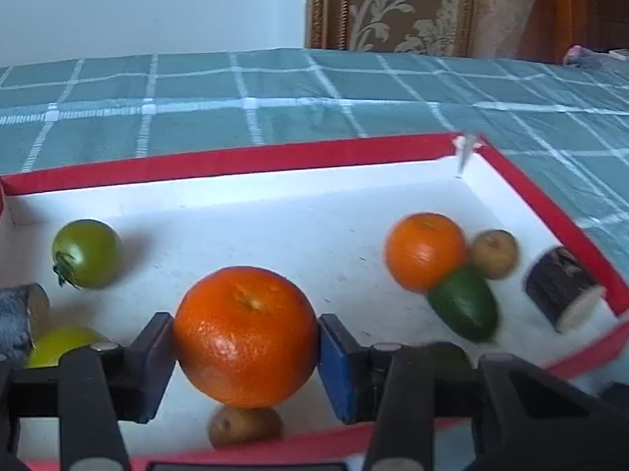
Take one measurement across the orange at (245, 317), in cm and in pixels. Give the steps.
True span ~ 4.1 cm
Endpoints: (245, 266), (245, 408)
Span in the image = 408 - 266 = 142 px
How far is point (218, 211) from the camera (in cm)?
31.2
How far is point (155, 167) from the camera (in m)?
0.304
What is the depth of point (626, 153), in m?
0.419
